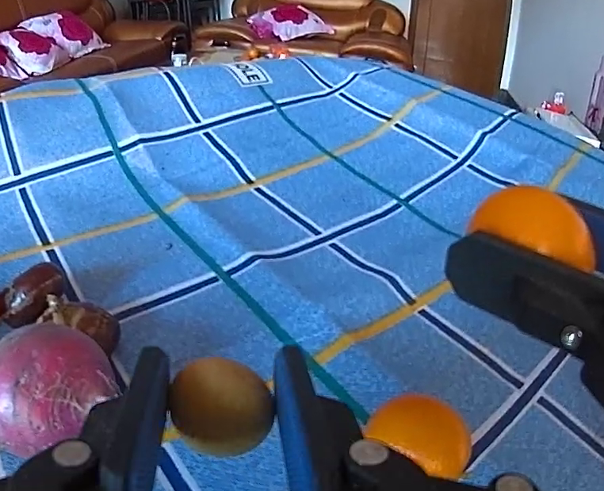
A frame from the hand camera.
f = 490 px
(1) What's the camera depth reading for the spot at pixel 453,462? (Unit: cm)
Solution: about 15.1 cm
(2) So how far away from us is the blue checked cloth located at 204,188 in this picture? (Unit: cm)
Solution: about 34.1 cm
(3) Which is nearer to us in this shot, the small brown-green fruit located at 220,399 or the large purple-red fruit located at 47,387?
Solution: the small brown-green fruit
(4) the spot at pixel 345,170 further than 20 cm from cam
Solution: yep
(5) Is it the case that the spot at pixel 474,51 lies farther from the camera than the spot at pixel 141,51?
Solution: yep
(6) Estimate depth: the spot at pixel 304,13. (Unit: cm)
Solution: about 325.9 cm
